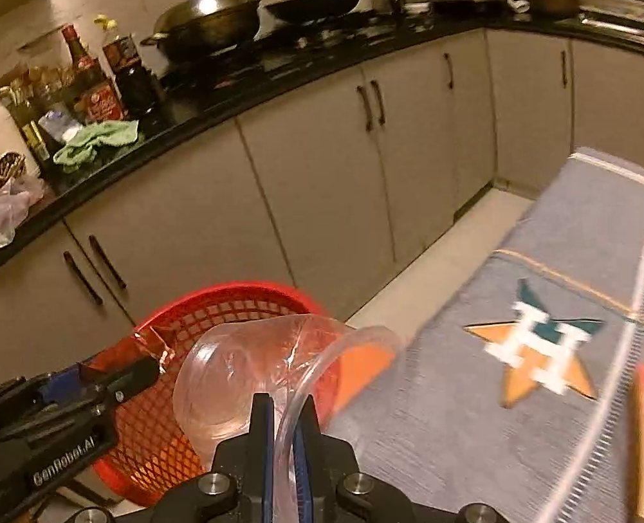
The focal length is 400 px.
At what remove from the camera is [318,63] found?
0.840 m

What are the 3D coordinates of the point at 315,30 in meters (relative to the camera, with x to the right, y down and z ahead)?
(0.000, -0.724, 1.084)

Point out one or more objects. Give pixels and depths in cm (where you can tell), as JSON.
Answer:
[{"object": "clear plastic cup", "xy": [242, 378]}, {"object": "grey cloth", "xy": [571, 243], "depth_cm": 30.3}]

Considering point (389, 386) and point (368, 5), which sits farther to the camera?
point (368, 5)

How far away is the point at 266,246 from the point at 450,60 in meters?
0.908

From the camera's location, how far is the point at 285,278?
1.004 meters

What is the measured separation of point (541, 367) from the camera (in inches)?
8.74

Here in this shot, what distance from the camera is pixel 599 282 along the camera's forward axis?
263 millimetres

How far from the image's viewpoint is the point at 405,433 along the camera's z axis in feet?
0.681

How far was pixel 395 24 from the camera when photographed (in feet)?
3.937

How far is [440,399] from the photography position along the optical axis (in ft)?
0.725

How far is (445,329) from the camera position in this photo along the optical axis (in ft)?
0.857

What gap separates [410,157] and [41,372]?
115.1cm

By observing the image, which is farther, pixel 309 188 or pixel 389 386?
pixel 309 188

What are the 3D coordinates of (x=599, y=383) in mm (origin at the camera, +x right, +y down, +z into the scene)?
(183, 72, 200)

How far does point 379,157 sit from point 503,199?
821mm

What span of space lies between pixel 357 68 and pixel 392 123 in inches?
8.31

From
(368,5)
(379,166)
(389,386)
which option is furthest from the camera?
(368,5)
